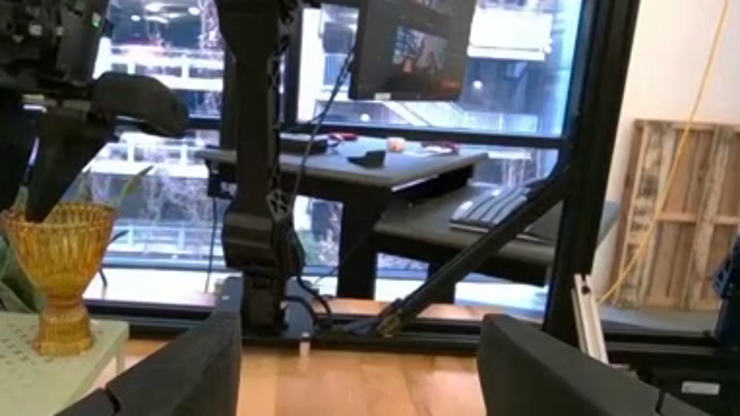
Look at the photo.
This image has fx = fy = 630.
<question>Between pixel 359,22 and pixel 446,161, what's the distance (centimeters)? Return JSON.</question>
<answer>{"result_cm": 41.1}</answer>
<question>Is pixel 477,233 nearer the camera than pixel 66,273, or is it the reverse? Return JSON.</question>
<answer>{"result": "pixel 66,273"}</answer>
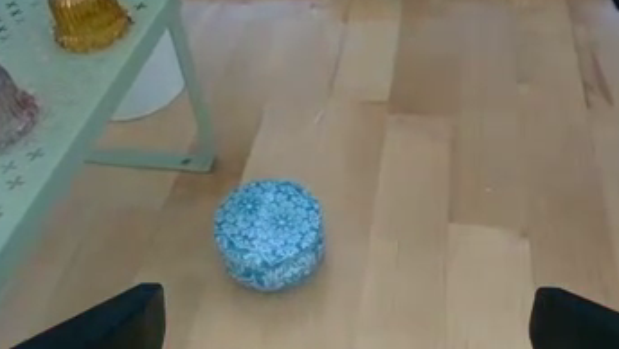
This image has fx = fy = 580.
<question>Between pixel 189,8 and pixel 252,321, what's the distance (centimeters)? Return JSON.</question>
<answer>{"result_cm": 35.5}</answer>
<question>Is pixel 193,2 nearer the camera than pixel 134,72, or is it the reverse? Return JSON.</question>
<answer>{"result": "pixel 134,72"}</answer>
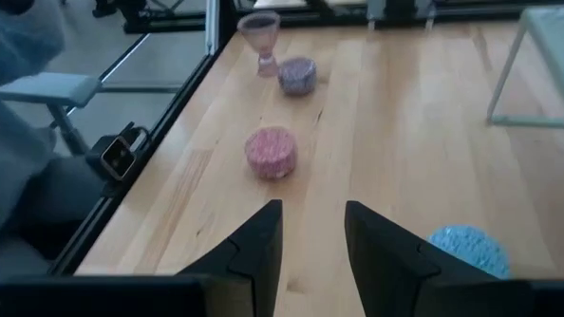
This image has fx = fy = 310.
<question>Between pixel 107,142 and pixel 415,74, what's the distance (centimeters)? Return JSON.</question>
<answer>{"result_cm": 46.1}</answer>
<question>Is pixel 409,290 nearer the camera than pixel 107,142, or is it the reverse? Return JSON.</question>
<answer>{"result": "pixel 409,290"}</answer>
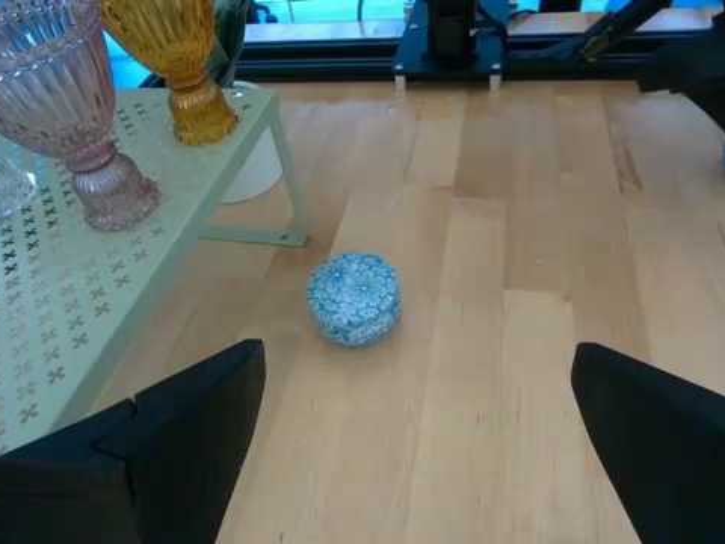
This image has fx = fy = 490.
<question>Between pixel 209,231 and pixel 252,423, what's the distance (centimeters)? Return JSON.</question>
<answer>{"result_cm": 36.2}</answer>
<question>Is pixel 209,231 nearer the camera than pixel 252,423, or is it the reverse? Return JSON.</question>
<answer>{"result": "pixel 252,423"}</answer>
